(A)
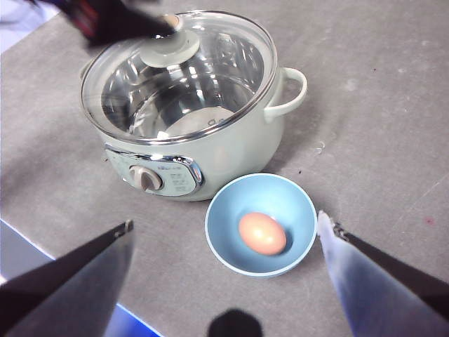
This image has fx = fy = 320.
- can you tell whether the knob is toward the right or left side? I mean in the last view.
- Left
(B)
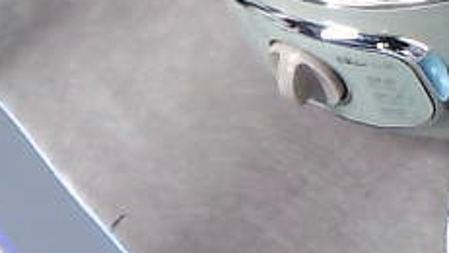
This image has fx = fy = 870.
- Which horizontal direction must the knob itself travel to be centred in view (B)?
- Left
